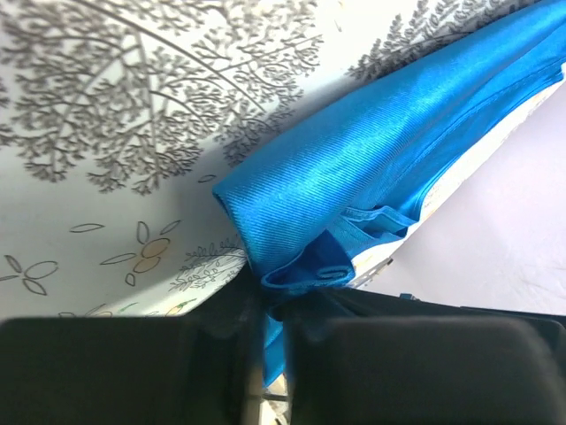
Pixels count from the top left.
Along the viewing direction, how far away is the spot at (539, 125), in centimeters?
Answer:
approximately 51.2 cm
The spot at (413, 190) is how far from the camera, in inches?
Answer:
approximately 8.8 in
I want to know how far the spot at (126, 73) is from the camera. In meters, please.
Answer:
approximately 0.060 m
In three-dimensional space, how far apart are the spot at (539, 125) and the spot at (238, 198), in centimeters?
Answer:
approximately 60.3 cm
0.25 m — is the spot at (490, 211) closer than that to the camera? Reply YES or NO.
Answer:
NO
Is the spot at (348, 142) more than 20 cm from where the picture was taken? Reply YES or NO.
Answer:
NO
